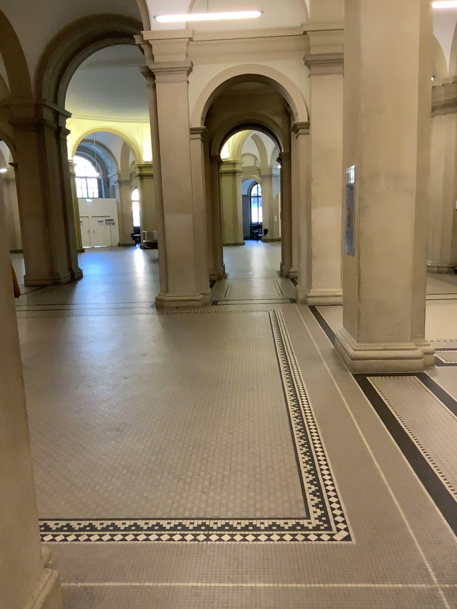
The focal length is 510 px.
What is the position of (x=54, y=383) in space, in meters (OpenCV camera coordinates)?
(-1.70, 0.84, 4.98)

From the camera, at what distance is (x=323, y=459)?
3320 millimetres

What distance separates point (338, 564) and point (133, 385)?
2.94 m

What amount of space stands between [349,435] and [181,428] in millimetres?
1272

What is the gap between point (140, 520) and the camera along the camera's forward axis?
2717 millimetres

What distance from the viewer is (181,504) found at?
9.41 feet

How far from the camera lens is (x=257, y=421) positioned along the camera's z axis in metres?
3.99

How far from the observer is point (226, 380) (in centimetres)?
495

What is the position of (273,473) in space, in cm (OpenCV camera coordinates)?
(29, 110, 317)

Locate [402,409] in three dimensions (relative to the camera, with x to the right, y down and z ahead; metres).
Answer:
(1.41, 0.90, 4.09)

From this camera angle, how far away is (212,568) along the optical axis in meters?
2.34

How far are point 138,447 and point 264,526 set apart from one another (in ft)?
4.17

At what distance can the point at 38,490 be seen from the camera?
304 cm

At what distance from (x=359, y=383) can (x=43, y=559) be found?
338cm

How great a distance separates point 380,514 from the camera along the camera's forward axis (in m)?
2.70

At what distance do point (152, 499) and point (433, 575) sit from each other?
59.5 inches

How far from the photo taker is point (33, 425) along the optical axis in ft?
13.1
